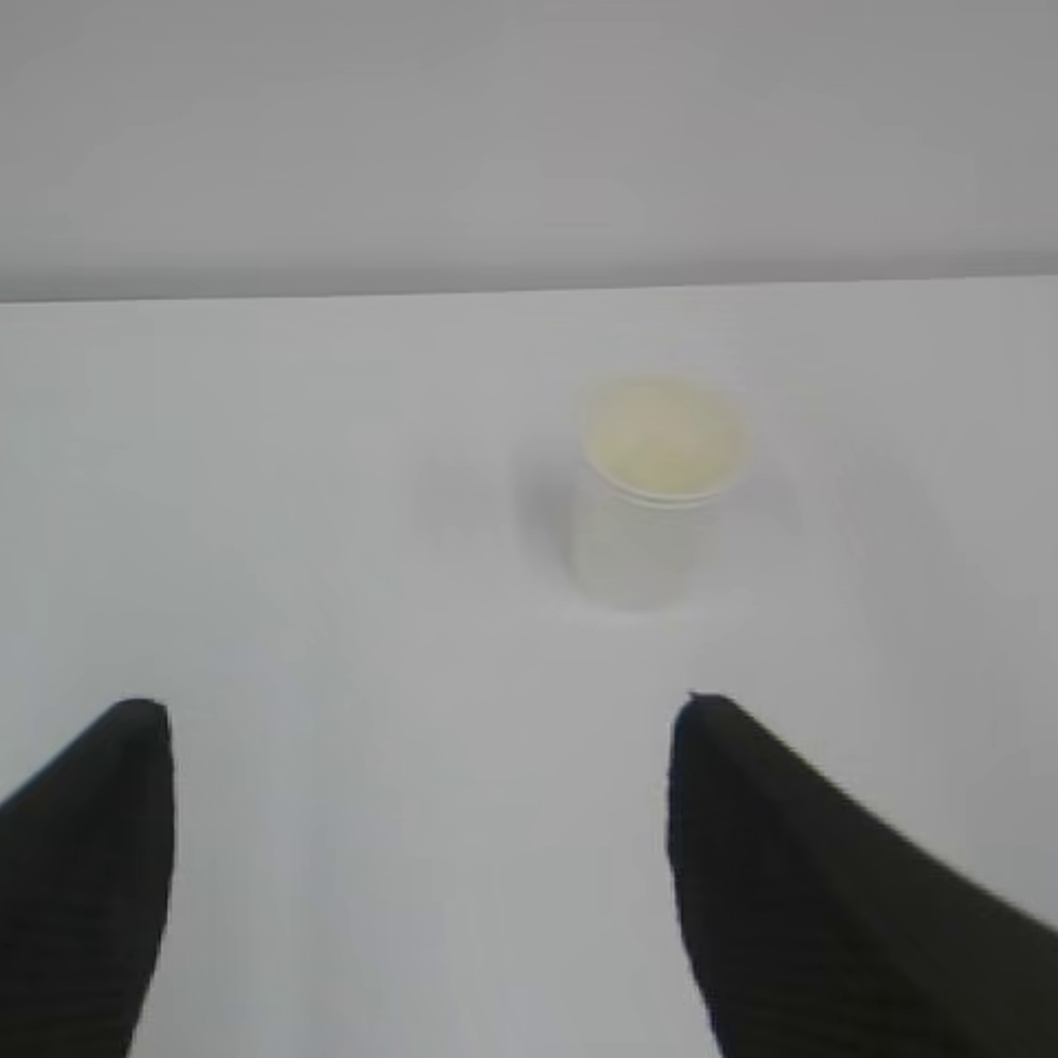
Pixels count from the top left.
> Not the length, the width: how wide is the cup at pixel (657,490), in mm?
54mm
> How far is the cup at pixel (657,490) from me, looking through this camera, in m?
0.441m
